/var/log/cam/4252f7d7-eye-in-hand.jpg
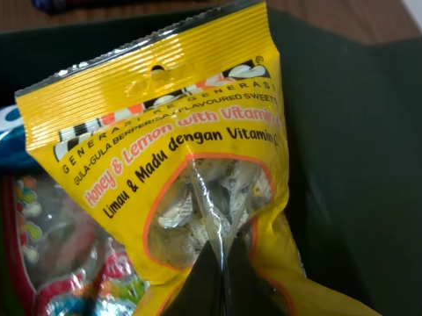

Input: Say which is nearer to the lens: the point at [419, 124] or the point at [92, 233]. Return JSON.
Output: {"answer": "point at [92, 233]"}
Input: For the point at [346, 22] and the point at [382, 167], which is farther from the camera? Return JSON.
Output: {"answer": "point at [346, 22]"}
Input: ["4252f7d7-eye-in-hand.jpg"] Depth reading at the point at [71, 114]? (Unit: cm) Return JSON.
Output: {"answer_cm": 10.6}
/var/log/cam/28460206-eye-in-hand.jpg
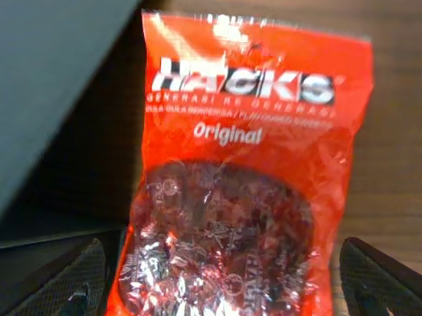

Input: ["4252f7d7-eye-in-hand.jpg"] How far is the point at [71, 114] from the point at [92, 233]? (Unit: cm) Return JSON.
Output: {"answer_cm": 8.5}
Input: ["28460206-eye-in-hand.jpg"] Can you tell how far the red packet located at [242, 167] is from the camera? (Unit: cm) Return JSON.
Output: {"answer_cm": 11.9}
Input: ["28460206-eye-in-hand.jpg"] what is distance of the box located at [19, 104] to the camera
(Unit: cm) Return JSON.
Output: {"answer_cm": 11.1}
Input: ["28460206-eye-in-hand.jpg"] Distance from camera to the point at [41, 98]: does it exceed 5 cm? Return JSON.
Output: {"answer": true}
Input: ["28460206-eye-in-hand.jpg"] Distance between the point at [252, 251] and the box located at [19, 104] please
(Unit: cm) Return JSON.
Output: {"answer_cm": 10.8}
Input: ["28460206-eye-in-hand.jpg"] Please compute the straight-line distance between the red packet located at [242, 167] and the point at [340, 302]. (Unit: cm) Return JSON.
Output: {"answer_cm": 7.6}
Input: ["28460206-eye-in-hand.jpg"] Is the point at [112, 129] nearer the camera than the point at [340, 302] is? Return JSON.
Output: {"answer": false}
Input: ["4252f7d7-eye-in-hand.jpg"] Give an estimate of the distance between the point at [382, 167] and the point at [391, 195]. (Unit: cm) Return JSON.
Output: {"answer_cm": 2.4}
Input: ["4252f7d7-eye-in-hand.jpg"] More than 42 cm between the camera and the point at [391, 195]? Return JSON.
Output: {"answer": false}
